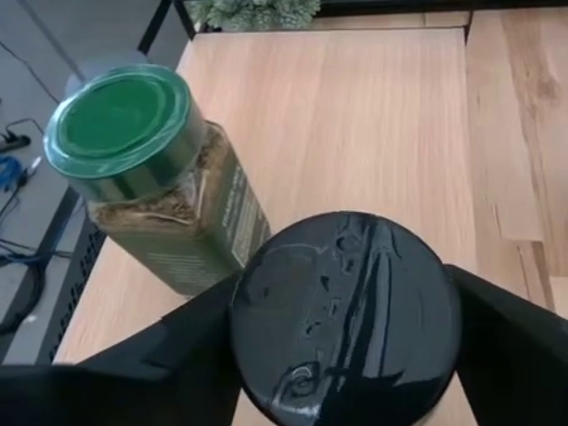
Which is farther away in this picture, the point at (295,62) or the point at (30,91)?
the point at (30,91)
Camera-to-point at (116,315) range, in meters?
around 0.208 m
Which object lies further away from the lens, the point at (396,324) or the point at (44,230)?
the point at (44,230)
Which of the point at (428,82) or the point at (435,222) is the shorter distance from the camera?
the point at (435,222)
